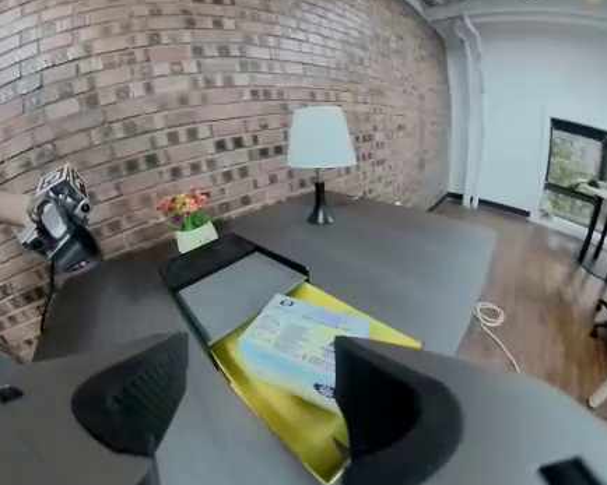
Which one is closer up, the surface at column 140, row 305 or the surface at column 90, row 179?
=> The surface at column 140, row 305
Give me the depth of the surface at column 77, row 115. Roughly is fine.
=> Approximately 35 centimetres
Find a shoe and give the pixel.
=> Shoe not visible
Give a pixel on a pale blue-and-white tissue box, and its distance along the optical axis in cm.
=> column 306, row 334, 22 centimetres
